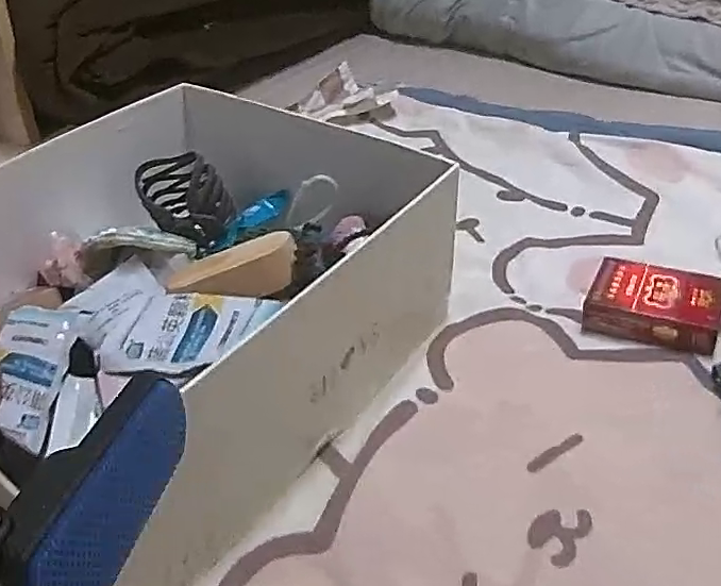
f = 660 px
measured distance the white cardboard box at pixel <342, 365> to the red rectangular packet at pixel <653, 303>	20 cm
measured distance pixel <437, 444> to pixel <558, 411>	7 cm
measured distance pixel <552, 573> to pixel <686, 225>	32 cm
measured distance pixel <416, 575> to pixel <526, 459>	9 cm
